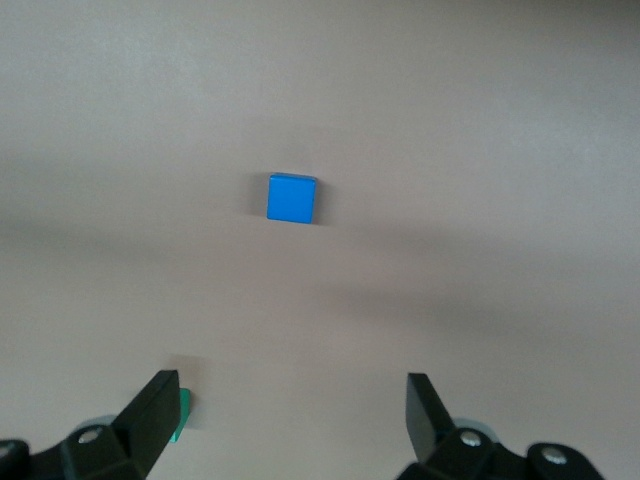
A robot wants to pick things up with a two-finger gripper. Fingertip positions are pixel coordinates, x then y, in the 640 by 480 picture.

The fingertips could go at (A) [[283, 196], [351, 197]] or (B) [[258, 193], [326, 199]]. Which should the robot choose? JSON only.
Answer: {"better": "B", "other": "finger_hits_object"}

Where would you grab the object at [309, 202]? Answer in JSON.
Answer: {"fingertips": [[262, 192], [323, 200]]}

